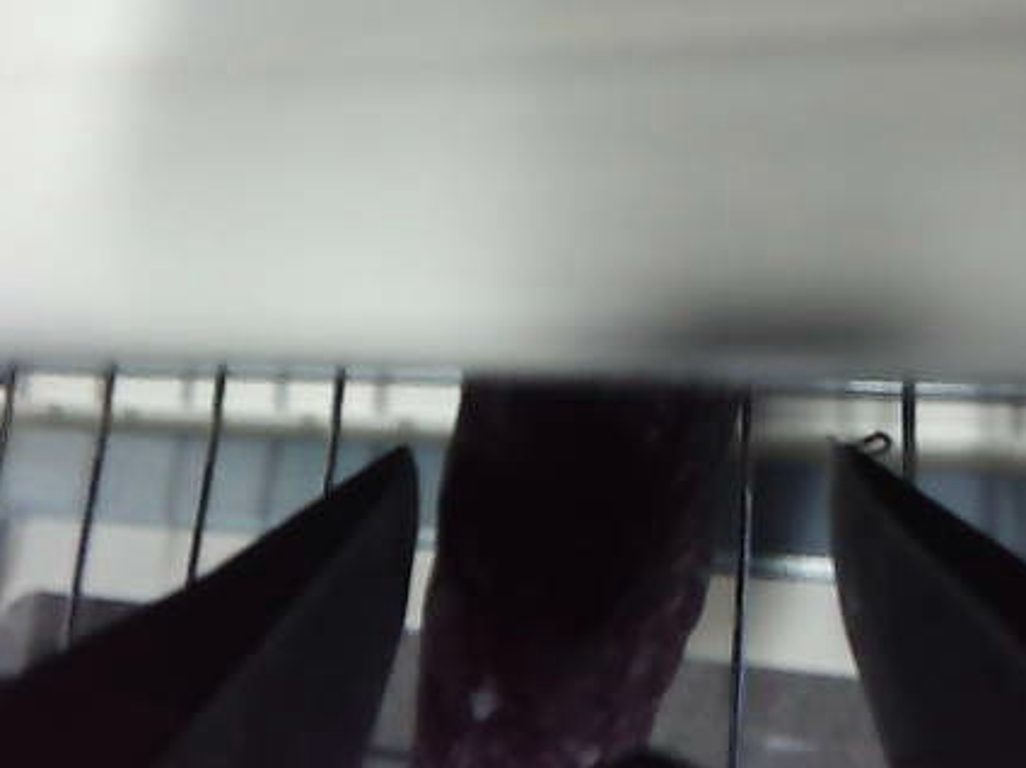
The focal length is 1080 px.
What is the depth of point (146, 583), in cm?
23.7
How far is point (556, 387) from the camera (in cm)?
13.1
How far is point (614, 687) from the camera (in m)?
0.126
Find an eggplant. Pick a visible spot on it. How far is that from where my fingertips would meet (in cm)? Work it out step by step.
Where the fingertips would meet: at (641, 526), depth ≈ 12.3 cm
Eggplant: at (568, 607), depth ≈ 12.6 cm
Ahead = object depth - fingertip depth = 12.6 - 12.3 = 0.3 cm
Right of the fingertips ≈ -0.8 cm
Down from the fingertips ≈ 1.0 cm
Total distance = √(ahead² + right² + down²) = √(0.3² + (-0.8)² + 1.0²) = 1.3 cm
